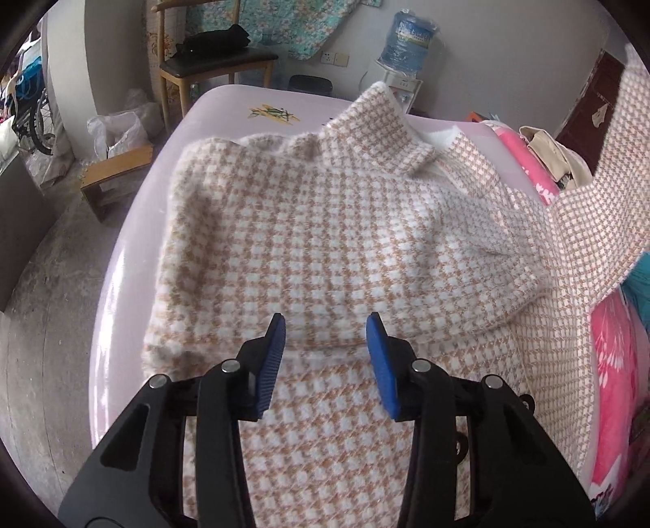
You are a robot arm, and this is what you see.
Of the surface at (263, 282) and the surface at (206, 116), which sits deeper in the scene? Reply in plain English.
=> The surface at (206, 116) is more distant.
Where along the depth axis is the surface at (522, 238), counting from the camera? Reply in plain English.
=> Approximately 23.8 cm.
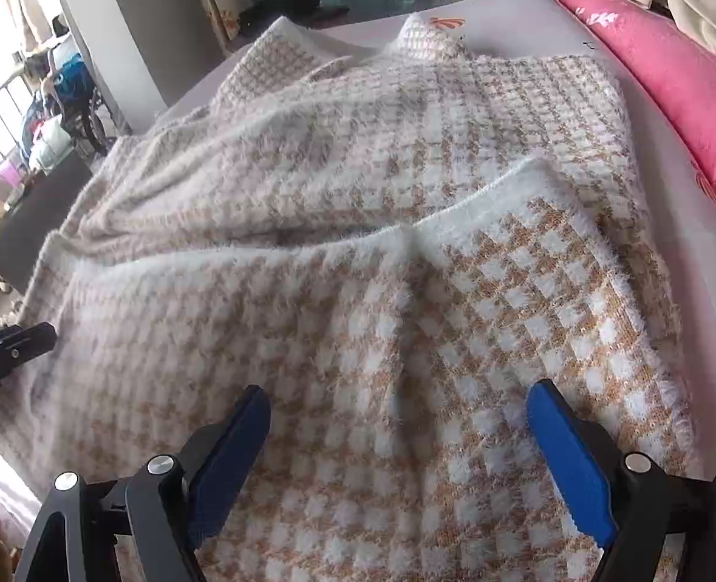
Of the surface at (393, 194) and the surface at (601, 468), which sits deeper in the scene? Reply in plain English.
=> The surface at (393, 194) is more distant.
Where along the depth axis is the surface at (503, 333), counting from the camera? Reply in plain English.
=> Approximately 12.6 cm.
